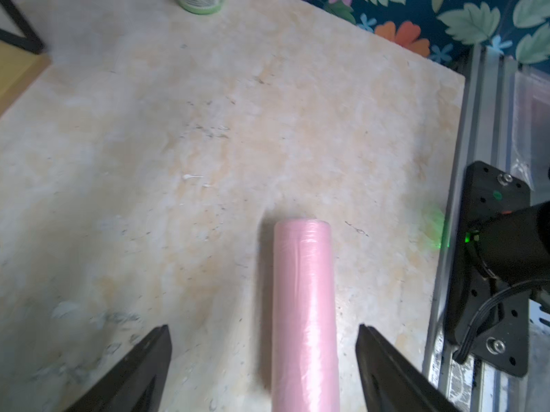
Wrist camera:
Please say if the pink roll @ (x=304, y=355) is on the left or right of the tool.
Right

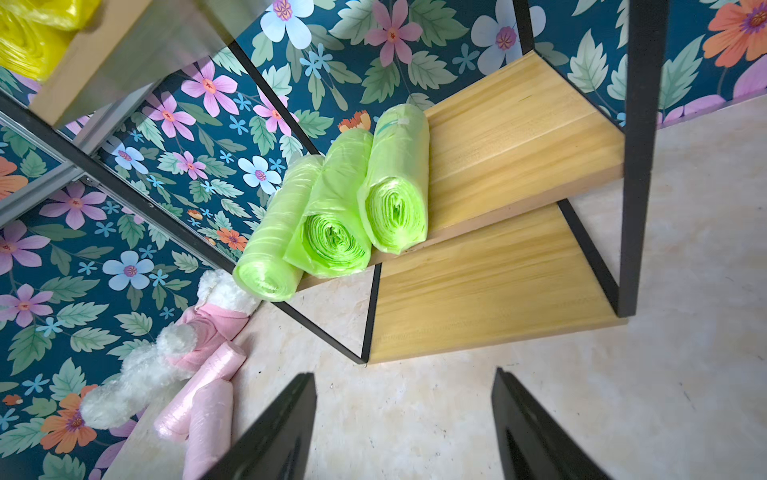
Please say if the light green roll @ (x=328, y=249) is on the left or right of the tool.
Left

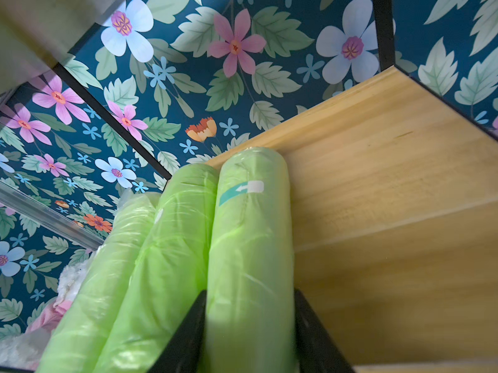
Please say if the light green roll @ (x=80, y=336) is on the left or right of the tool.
Left

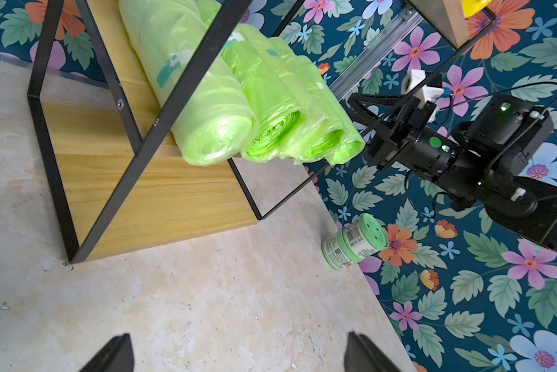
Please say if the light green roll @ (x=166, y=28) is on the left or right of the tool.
Left

